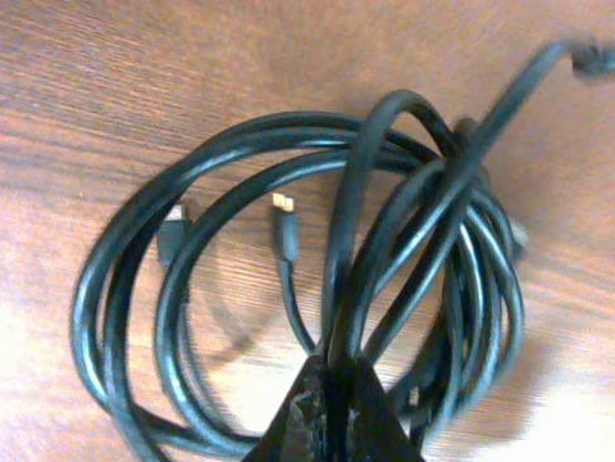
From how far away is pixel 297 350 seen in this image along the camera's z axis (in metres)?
0.23

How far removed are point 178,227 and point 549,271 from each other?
0.723 ft

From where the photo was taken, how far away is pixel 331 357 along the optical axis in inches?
3.46

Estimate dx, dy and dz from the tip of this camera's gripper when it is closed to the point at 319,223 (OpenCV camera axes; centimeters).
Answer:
(-0.1, -3.8, 12.1)

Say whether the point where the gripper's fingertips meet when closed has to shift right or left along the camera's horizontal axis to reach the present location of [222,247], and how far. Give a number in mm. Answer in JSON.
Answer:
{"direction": "left", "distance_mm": 49}

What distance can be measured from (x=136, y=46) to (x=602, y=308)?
316mm

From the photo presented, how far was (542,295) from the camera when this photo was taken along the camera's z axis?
25.2cm

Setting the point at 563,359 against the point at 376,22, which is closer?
the point at 376,22

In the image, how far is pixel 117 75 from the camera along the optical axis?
18.9 cm

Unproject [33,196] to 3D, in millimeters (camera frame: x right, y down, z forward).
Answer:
(-117, -15, 190)

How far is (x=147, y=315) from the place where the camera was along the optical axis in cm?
20.8

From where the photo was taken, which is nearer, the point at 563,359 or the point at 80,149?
the point at 80,149

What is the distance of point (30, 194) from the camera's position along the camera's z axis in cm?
18.9

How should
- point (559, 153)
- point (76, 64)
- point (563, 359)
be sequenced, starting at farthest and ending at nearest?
point (563, 359) → point (559, 153) → point (76, 64)

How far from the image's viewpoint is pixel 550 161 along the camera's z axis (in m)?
0.24

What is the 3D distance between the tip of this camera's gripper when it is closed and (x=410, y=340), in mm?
157

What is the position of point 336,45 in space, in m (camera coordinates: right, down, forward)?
(0.015, -0.091, 0.204)

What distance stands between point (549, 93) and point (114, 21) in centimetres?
22.9

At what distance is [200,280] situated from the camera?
0.687 feet

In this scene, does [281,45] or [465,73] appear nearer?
[281,45]

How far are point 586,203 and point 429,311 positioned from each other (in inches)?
4.87

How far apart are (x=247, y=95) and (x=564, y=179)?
0.19m

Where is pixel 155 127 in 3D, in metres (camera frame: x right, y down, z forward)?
(-0.068, -0.047, 0.195)

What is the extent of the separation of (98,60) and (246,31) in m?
0.07

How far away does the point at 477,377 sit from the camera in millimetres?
157

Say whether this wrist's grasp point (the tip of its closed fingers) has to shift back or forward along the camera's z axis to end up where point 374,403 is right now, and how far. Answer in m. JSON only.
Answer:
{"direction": "back", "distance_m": 0.025}

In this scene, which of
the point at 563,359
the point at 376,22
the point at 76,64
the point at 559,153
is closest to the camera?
the point at 76,64
